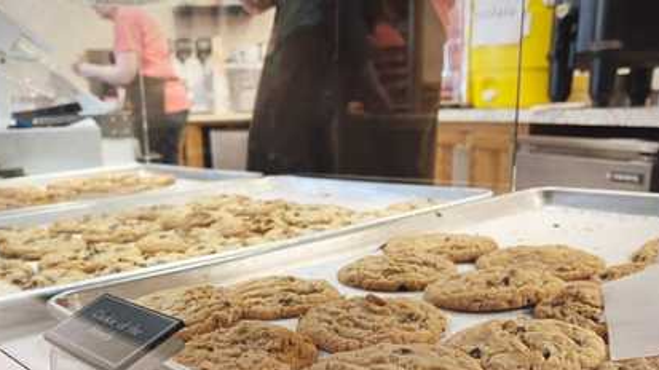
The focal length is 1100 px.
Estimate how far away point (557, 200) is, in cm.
94.8
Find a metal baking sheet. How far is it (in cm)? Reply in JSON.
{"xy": [230, 187], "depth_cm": 116.4}
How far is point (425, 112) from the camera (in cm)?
125.5
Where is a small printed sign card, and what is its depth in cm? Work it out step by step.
Position in the image: (114, 334)
Edges: (45, 337), (184, 326)
Size in pixels = √((184 - 45)² + (337 - 326)²) = 139 px
True size ≈ 7.3 cm
Depth = focal length · true size / size in pixels = 1100 · 7.3 / 139 = 57.8 cm
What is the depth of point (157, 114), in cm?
145.4
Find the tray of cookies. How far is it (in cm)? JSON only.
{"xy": [147, 235], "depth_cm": 96.8}
